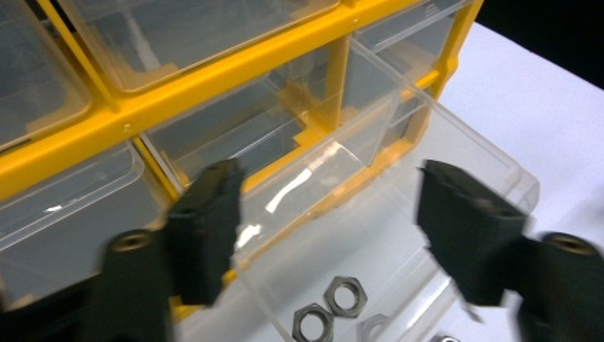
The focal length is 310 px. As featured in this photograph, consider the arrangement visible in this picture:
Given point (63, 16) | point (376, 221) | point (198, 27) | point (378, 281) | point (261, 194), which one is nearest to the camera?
point (63, 16)

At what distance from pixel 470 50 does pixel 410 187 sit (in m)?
0.283

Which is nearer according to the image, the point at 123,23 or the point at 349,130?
the point at 123,23

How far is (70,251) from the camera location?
15.1 centimetres

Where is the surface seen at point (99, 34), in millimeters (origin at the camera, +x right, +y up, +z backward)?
(-66, 44, -99)

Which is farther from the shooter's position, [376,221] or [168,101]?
[376,221]

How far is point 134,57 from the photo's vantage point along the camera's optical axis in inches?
4.37

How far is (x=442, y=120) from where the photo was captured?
0.148 m

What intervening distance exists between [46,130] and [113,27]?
0.044m

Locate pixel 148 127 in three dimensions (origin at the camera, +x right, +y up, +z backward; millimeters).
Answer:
(-63, 18, -127)

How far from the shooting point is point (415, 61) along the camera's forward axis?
24.4 cm

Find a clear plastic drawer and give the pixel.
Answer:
[399, 214]

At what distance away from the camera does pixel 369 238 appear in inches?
12.16

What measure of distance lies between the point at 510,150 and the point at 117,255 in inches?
16.78

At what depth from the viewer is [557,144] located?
376mm

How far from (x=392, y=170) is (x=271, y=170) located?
18.7 cm

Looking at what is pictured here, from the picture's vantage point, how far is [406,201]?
0.332 metres

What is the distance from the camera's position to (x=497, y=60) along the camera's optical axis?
18.22 inches
